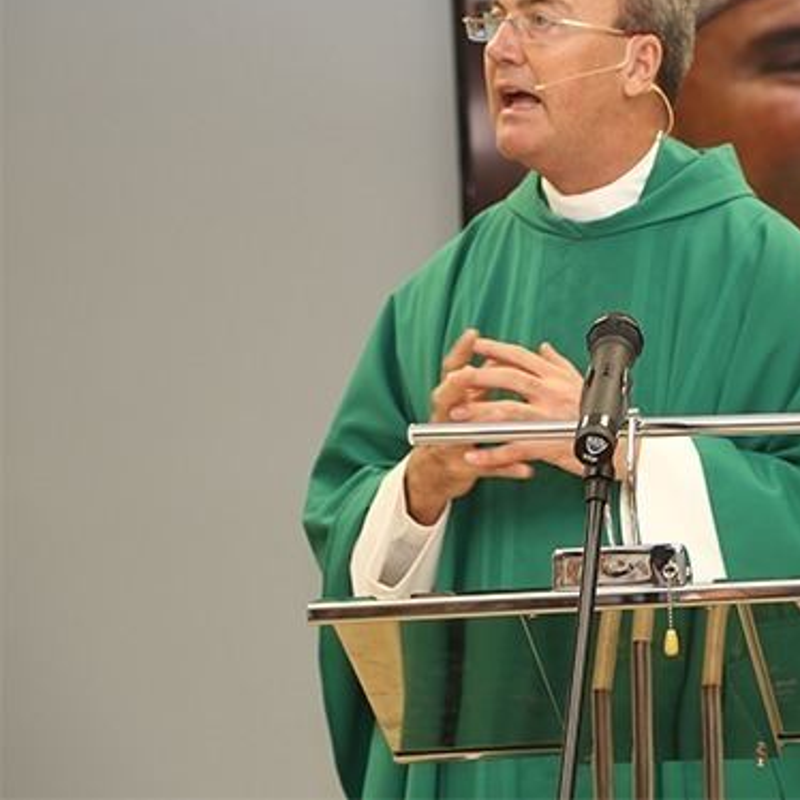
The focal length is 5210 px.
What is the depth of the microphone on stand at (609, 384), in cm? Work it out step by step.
Opposite edges: (624, 313), (588, 472)
Real size: about 17.8 cm
Size in pixels = sqrt((624 - 588)^2 + (472 - 313)^2) = 163 px
Depth = focal length * real size / size in pixels = 5210 * 17.8 / 163 = 568.9 cm
